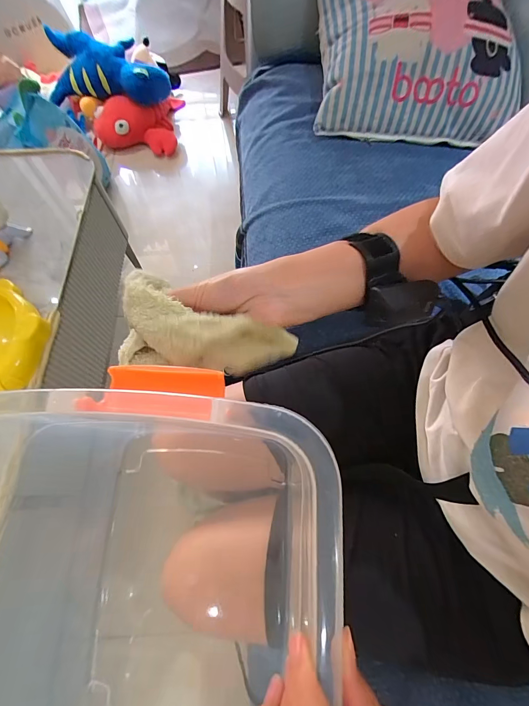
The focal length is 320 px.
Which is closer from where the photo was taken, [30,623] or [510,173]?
[510,173]

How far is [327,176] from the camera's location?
572 millimetres

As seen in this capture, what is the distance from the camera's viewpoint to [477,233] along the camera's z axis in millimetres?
251

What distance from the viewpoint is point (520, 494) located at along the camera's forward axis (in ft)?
0.745

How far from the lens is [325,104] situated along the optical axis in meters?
0.579

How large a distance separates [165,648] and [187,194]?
132.1 centimetres

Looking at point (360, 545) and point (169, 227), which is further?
point (169, 227)

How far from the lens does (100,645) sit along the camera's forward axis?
1.112 feet

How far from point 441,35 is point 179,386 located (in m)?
0.733

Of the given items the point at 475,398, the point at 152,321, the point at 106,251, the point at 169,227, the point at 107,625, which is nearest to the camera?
the point at 152,321

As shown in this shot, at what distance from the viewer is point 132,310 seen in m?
0.262

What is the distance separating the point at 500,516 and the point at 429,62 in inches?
27.58

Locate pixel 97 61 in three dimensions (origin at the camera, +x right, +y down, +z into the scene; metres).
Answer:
(-0.628, -1.094, 1.201)

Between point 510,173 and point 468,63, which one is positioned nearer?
point 510,173

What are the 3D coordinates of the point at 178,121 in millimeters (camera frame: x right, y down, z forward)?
(-531, -1437, 1983)

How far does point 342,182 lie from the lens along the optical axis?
1.865 feet

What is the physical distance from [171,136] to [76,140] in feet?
1.334

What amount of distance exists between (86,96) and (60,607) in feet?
5.608

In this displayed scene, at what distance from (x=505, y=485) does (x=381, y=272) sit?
192 millimetres

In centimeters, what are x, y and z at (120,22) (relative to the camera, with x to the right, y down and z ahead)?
(-68.5, -157.4, 152.3)

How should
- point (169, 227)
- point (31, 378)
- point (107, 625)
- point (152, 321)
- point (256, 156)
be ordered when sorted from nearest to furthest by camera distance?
point (152, 321)
point (107, 625)
point (31, 378)
point (256, 156)
point (169, 227)

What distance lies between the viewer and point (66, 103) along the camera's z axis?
1.319 m

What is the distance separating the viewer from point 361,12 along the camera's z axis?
559 mm
